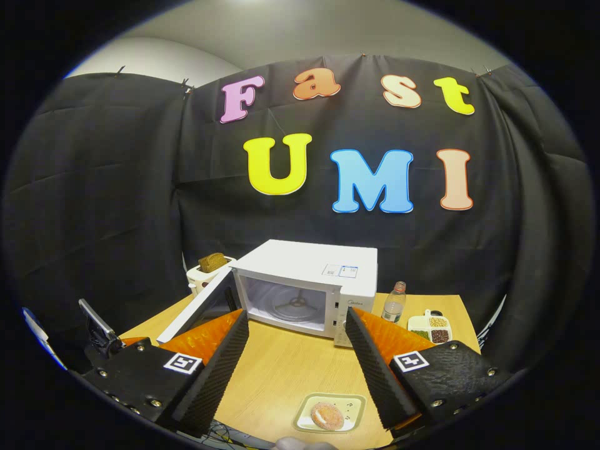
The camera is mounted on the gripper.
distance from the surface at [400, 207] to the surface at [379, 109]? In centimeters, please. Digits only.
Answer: 49.3
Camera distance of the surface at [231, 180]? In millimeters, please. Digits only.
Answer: 938
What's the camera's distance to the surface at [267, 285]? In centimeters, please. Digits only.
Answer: 62.6
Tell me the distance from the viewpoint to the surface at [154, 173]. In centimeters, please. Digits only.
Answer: 83.4
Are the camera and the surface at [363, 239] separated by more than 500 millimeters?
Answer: yes
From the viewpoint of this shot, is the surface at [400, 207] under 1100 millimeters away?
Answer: yes
